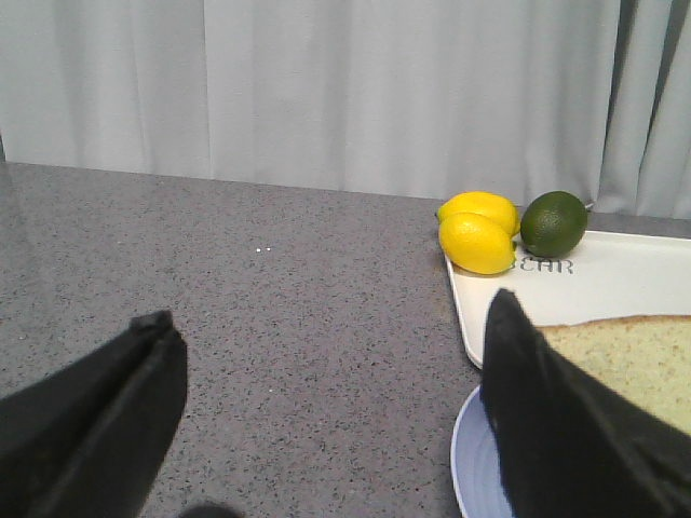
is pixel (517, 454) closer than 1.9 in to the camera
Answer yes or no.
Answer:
no
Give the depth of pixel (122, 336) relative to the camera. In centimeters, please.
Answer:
~9 cm
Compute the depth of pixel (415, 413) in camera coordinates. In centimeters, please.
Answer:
~39 cm
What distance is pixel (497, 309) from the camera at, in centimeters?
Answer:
~11 cm
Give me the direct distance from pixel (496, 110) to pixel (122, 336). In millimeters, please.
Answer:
~659 mm
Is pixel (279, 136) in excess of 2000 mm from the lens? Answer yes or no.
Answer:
no
